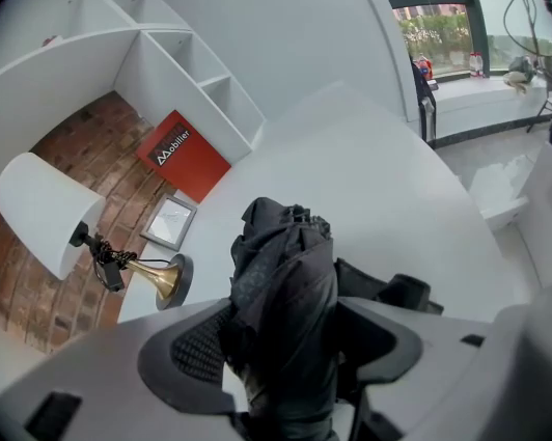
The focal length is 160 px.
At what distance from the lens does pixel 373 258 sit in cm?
12.3

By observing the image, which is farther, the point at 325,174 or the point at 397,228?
the point at 325,174

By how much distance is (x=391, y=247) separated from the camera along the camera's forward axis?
118 mm

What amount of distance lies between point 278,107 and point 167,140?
2.197 ft

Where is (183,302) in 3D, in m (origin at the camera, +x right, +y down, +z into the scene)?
(-0.179, 0.155, 0.257)

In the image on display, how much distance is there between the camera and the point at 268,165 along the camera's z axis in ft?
1.17

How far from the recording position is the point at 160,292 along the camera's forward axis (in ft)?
0.87

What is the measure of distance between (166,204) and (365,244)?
0.51m

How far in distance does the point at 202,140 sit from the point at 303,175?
378 millimetres

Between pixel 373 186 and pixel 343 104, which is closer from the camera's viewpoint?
pixel 373 186

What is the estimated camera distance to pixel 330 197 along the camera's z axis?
0.19m

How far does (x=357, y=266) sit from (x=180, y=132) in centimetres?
54.4

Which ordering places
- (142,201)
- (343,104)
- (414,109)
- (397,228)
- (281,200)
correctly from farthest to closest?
(414,109), (142,201), (343,104), (281,200), (397,228)

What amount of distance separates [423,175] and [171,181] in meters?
0.57

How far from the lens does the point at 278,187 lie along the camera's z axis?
0.28 m

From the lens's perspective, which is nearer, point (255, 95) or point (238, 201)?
point (238, 201)

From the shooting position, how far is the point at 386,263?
11.4cm

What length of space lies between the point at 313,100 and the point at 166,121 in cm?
50.2

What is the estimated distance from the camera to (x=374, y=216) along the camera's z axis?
0.14m

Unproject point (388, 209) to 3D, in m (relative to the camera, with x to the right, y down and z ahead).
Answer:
(0.115, -0.012, 0.138)

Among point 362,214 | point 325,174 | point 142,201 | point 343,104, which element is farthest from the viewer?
point 142,201

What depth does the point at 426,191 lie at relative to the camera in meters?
0.12

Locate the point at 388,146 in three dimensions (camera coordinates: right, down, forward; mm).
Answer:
(159, -106, 179)
